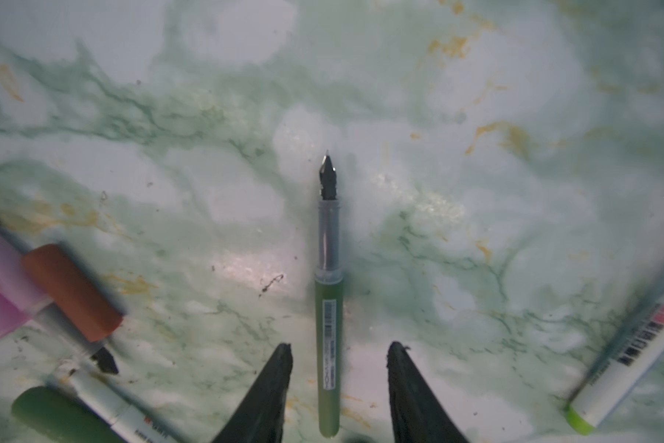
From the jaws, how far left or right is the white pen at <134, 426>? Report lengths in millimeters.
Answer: left by 99
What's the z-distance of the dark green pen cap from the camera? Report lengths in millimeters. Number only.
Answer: 120
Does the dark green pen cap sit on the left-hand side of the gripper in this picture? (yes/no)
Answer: Yes
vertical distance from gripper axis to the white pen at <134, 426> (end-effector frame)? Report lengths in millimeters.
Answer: down by 54
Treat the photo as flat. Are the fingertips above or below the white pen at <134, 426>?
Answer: Above
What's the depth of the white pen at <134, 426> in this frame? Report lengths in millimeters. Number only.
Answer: 121
